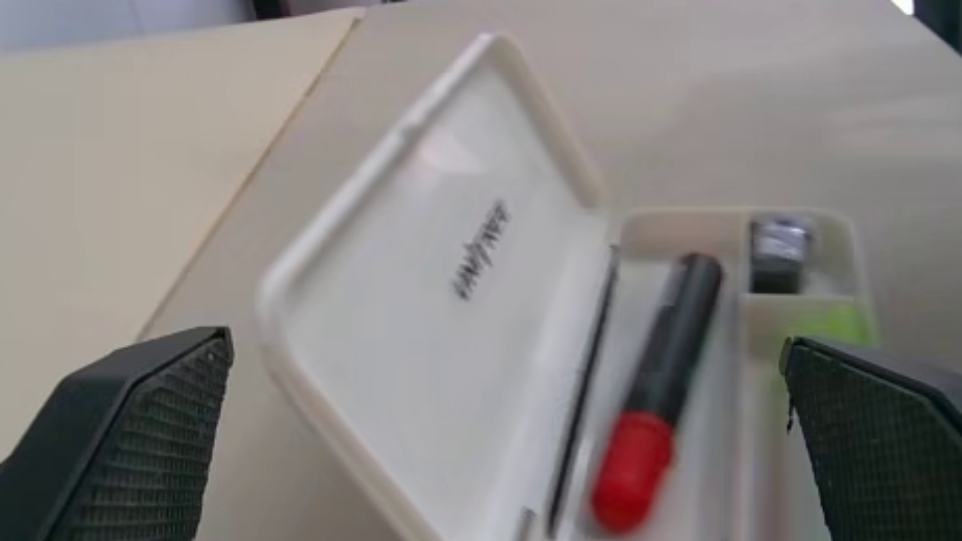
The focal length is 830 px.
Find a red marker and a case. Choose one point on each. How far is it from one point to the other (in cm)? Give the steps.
Red marker: at (642, 452), depth ≈ 21.4 cm
Case: at (438, 311), depth ≈ 21.3 cm
Difference in the image plane ≈ 6.5 cm
Depth difference = 21.4 - 21.3 = 0.1 cm
Straight-line distance = √(difference in the image plane² + depth difference²) = √(6.5² + 0.1²) = 6.5 cm
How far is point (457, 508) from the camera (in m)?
0.192
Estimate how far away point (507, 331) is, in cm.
23.9
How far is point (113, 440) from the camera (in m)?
0.069
